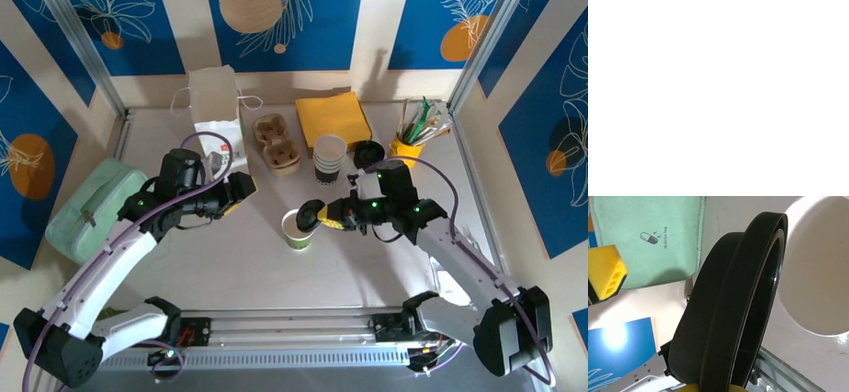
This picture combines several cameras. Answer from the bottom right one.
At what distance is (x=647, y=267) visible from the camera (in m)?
0.579

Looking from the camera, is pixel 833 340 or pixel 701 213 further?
pixel 701 213

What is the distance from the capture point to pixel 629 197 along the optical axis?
0.474 meters

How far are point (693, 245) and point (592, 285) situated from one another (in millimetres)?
367

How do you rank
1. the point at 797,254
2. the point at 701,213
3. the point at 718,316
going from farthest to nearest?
1. the point at 701,213
2. the point at 797,254
3. the point at 718,316

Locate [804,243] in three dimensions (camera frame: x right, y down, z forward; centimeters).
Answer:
(5.6, -3.3, 16.9)

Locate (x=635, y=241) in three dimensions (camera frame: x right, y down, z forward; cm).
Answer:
(-17.4, -10.9, 53.0)

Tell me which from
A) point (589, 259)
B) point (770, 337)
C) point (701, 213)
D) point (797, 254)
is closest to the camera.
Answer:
point (797, 254)

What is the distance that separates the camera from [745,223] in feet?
1.381

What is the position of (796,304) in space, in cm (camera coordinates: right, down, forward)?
(5.5, 0.8, 17.9)

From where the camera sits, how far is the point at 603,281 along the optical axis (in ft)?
0.819

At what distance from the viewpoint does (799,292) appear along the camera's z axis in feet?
0.579

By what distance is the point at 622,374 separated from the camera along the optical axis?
78.8cm

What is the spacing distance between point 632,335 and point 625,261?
0.307 meters

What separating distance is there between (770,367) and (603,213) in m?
0.413

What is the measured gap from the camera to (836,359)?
292 millimetres

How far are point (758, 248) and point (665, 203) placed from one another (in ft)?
1.572

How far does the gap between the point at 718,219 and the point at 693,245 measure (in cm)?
11.0

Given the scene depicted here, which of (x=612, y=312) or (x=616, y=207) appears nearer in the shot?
(x=616, y=207)

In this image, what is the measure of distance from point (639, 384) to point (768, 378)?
244 mm

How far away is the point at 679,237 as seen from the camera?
1.872 feet

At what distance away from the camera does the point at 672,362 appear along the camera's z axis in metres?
0.081
